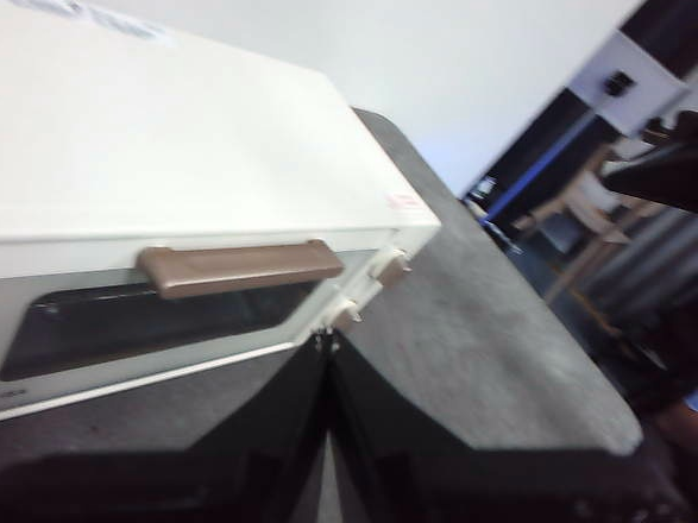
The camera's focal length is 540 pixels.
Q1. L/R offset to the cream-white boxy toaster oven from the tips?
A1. left 3.3 inches

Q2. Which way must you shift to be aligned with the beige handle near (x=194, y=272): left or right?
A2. left

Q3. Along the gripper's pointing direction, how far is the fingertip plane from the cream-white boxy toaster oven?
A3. about 6.7 inches

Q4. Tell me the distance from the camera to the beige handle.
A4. about 10.9 inches

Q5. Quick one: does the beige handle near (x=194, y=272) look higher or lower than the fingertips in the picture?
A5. higher

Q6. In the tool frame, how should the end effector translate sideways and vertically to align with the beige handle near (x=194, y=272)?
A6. left 2.7 inches and down 1.7 inches

